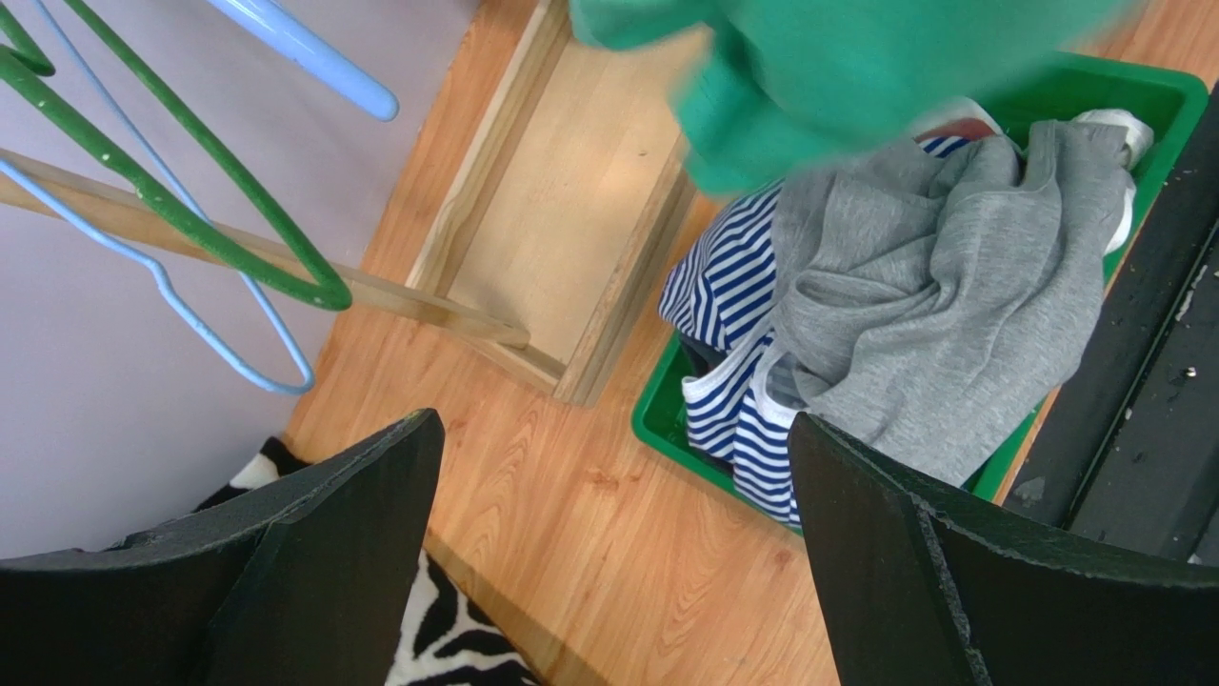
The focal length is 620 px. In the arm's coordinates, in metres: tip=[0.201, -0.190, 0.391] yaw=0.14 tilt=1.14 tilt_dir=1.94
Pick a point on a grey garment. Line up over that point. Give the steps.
Grey garment: at (941, 272)
Going straight down, the gripper lands at: (836, 467)
Error right in the image ~ 0.080 m
Error up in the image ~ 0.094 m
Image right, in the arm's axes = (cos(yaw), sin(yaw)) = (cos(0.14), sin(0.14)) = (0.990, 0.140)
Image up, in the arm's axes = (-sin(yaw), cos(yaw)) = (-0.140, 0.990)
Move = error right * image right + error up * image up = 0.080 * (0.990, 0.140) + 0.094 * (-0.140, 0.990) = (0.066, 0.104) m
Target = tip + move = (0.201, -0.190) + (0.066, 0.104) = (0.267, -0.086) m
Distance to move = sqrt(0.066**2 + 0.104**2) = 0.123 m
Lined up before moving (within 0.02 m)? 0.123 >= 0.02, so no
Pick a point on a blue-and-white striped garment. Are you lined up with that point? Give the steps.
Blue-and-white striped garment: at (717, 293)
Going straight down, the gripper lands at: (836, 467)
Error right in the image ~ -0.049 m
Error up in the image ~ 0.108 m
Image right, in the arm's axes = (cos(yaw), sin(yaw)) = (cos(0.14), sin(0.14)) = (0.990, 0.140)
Image up, in the arm's axes = (-sin(yaw), cos(yaw)) = (-0.140, 0.990)
Move = error right * image right + error up * image up = -0.049 * (0.990, 0.140) + 0.108 * (-0.140, 0.990) = (-0.064, 0.100) m
Target = tip + move = (0.201, -0.190) + (-0.064, 0.100) = (0.137, -0.090) m
Distance to move = sqrt((-0.064)**2 + 0.100**2) = 0.119 m
Lined up (within 0.02 m)? 0.119 >= 0.02, so no
